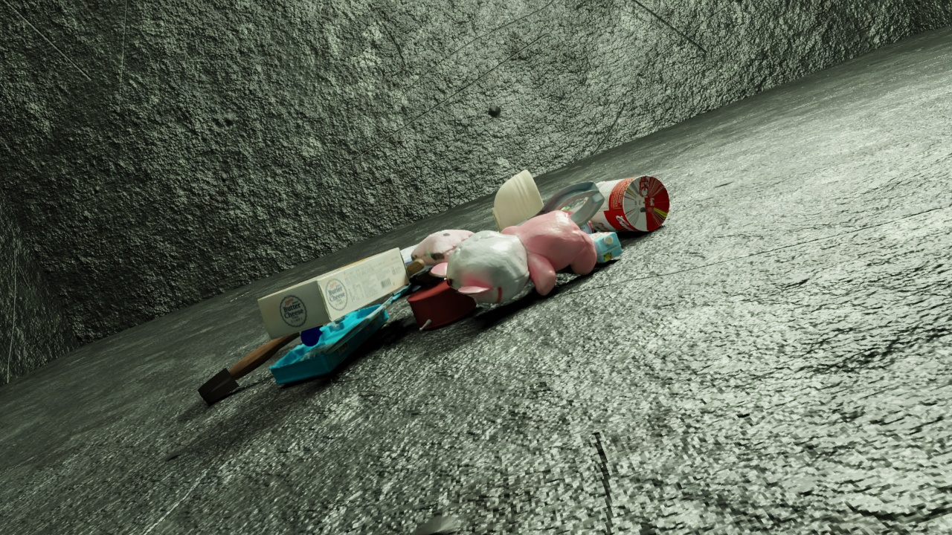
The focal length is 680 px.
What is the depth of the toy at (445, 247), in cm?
105.7
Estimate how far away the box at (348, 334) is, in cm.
101.5
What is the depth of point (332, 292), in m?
0.91
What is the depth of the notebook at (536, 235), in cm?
127.4
